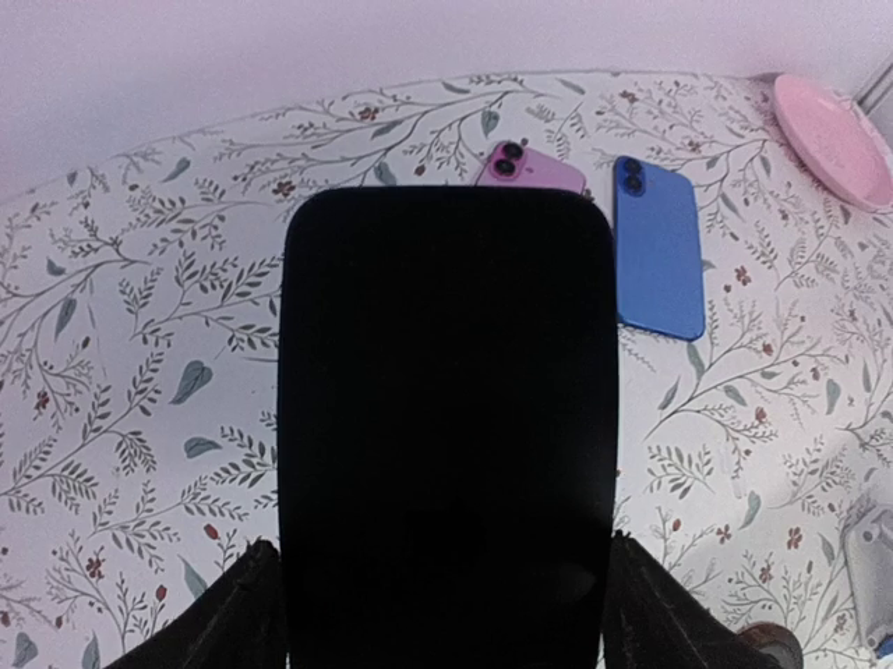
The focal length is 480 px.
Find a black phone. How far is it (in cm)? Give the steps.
Position in the image: (448, 438)
Endpoints: (278, 427), (616, 427)
Apparent span = 616 - 278 = 338 px
Actual span ≈ 6.9 cm
Distance from the camera = focal length * actual span / apparent span = 480 * 6.9 / 338 = 9.8 cm
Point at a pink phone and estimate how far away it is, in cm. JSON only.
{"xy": [516, 166], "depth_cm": 32.1}
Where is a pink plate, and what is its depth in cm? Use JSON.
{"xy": [839, 145], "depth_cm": 41.0}
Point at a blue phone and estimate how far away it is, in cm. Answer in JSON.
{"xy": [656, 208], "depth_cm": 32.3}
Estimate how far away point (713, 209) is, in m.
0.341
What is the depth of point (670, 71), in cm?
40.9
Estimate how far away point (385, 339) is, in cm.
9.3
